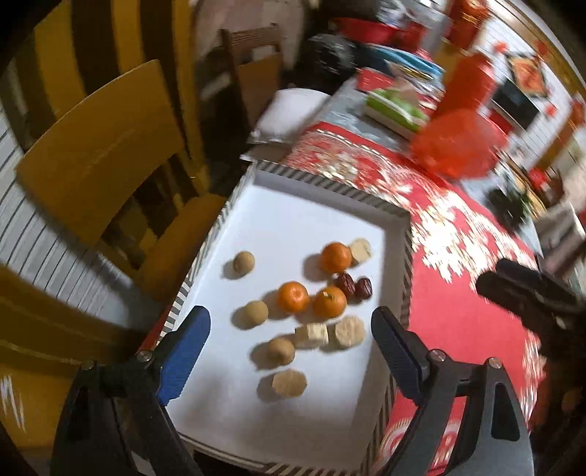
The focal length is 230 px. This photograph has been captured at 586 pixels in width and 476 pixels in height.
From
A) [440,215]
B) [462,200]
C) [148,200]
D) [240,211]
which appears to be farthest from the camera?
[148,200]

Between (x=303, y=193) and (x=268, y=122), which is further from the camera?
(x=268, y=122)

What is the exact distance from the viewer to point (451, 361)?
0.06 m

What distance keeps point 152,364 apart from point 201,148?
85.2cm

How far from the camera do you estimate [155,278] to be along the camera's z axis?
1.669 feet

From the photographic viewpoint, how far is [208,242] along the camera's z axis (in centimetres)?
22.1

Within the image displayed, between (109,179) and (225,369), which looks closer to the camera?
(225,369)

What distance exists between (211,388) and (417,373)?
0.19m

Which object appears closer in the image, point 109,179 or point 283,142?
point 109,179

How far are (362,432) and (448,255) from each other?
0.29 metres

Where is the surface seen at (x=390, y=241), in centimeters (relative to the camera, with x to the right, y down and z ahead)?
(13.8, -0.7, 29.0)

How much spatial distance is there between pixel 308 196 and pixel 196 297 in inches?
7.67

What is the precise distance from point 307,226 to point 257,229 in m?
0.06

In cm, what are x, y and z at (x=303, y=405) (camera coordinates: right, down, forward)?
(1.2, 15.7, 18.1)

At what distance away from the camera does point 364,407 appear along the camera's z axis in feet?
0.60

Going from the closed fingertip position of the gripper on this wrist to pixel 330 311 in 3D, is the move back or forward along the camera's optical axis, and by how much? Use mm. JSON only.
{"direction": "forward", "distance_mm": 78}

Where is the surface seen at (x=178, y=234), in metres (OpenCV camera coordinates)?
(-0.320, -0.035, 0.580)

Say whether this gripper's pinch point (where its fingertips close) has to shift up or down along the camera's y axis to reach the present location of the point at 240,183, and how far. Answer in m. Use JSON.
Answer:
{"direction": "up", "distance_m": 0.110}

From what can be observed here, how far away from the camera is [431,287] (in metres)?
0.27

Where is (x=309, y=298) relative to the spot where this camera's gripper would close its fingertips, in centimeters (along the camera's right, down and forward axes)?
(2.0, 2.1, 10.7)

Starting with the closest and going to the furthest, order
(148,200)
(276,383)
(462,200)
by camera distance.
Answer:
(276,383), (462,200), (148,200)

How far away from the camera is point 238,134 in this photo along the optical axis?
0.75 meters

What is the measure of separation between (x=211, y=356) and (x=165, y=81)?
65.9 cm

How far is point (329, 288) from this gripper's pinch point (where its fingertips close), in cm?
9.5

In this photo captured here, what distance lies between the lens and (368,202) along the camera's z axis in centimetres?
28.6

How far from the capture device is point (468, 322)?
245mm

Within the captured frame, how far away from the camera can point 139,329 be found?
26.49 inches
